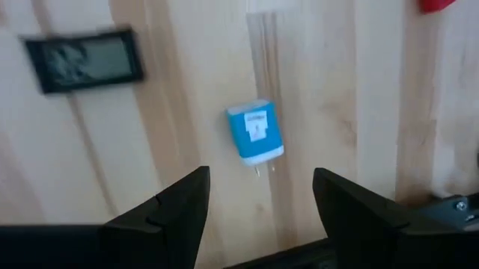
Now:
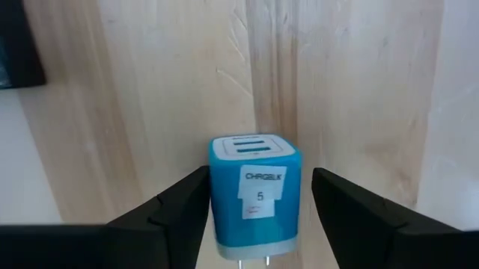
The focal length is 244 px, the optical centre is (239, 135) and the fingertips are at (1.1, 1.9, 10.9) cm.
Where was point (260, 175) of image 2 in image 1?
[254, 117]
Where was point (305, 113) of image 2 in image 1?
[285, 88]
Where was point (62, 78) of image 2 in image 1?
[155, 77]
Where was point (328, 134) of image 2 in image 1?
[299, 100]
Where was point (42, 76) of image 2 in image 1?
[146, 76]
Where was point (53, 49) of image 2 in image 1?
[150, 61]
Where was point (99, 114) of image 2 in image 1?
[174, 97]
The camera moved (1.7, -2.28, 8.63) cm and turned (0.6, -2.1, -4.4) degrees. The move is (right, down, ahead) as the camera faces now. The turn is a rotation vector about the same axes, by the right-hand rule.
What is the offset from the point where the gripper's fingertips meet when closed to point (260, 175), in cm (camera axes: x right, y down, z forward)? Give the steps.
Same point in image 1: (254, 117)
Lens distortion: small
With the camera's turn undone = (254, 117) rotated by (-0.6, 2.1, 4.4) degrees = (264, 121)
Shift in y = 121 - 175 = -54 px
Pixels from centre = 121 - 135 = -14 px
Depth = (focal length · move down - pixels from centre · move ahead) / shift = (244 · (-2.28) - (-14) · 8.63) / (-54) = (-556.32 - (-120.82)) / (-54) = -435.5 / (-54) = 8.1 cm
Right of the camera = (x - centre x) · depth / focal length = (260 - 239) · 8.1 / 244 = 0.7 cm
Down from the camera = (y - centre y) · depth / focal length = (175 - 135) · 8.1 / 244 = 1.3 cm
From the fingertips = (right, down, depth) - fingertips = (0.7, 1.3, 8.1) - (1.1, 1.9, 10.9) = (-0.4, -0.6, -2.8) cm
If I closed now, would that point be between the fingertips? maybe
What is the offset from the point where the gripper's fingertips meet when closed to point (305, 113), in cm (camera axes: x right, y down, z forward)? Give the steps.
Same point in image 1: (285, 88)
Lens distortion: small
With the camera's turn undone = (285, 88) rotated by (-0.6, 2.1, 4.4) degrees = (298, 94)
Shift in y = 94 - 113 = -19 px
Pixels from centre = 94 - 135 = -41 px
Depth = (focal length · move down - pixels from centre · move ahead) / shift = (244 · (-2.28) - (-41) · 8.63) / (-19) = (-556.32 - (-353.83)) / (-19) = -202.49 / (-19) = 10.7 cm
Right of the camera = (x - centre x) · depth / focal length = (305 - 239) · 10.7 / 244 = 2.9 cm
Down from the camera = (y - centre y) · depth / focal length = (113 - 135) · 10.7 / 244 = -1.0 cm
From the fingertips = (right, down, depth) - fingertips = (2.9, -1.0, 10.7) - (1.1, 1.9, 10.9) = (1.8, -2.9, -0.2) cm
If I closed now, would that point be between the fingertips? no
